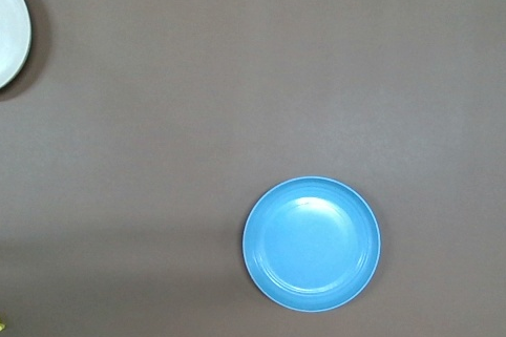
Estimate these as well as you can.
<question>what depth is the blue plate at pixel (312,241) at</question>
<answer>Around 60.1 cm.</answer>
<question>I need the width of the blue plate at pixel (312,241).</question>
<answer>Around 19.7 cm.</answer>
